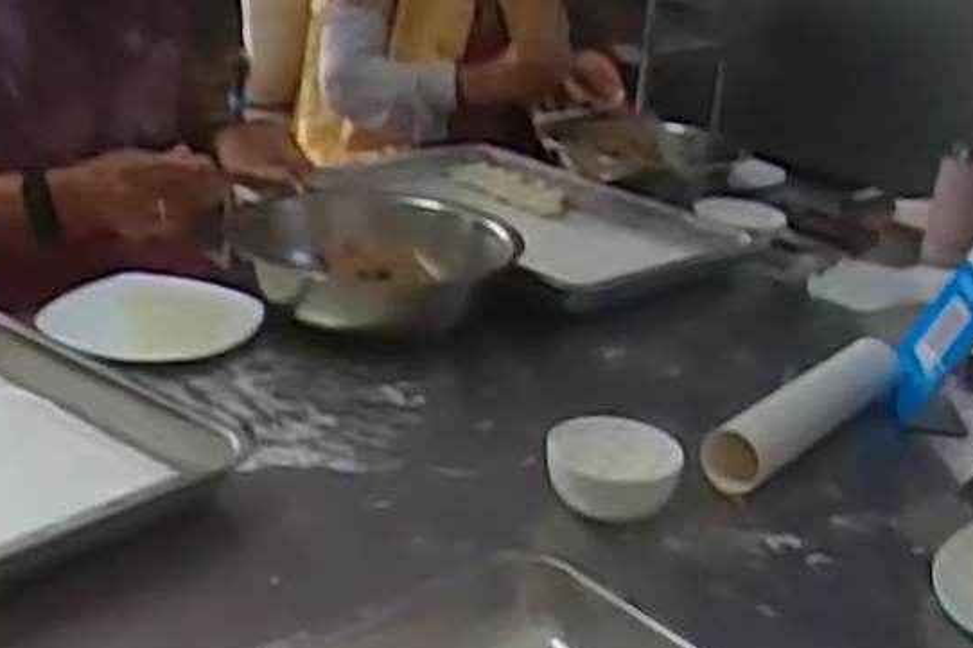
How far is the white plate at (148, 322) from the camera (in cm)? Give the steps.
Endpoints: (33, 318), (265, 316)
Actual span ≈ 20.5 cm
Span in pixels = √((265 − 33)² + (318 − 316)²) = 232 px
Focal length ≈ 1260 px
Depth = focal length × actual span ÷ span in pixels = 1260 × 20.5 ÷ 232 = 111.3 cm
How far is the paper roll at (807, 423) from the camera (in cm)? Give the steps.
Endpoints: (704, 475), (896, 355)
Actual span ≈ 18.8 cm
Span in pixels = √((896 − 704)² + (475 − 355)²) = 226 px
Depth = focal length × actual span ÷ span in pixels = 1260 × 18.8 ÷ 226 = 104.8 cm
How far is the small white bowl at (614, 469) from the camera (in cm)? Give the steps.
Endpoints: (545, 460), (684, 460)
Actual span ≈ 10.1 cm
Span in pixels = 684 − 545 = 139 px
Depth = focal length × actual span ÷ span in pixels = 1260 × 10.1 ÷ 139 = 91.6 cm
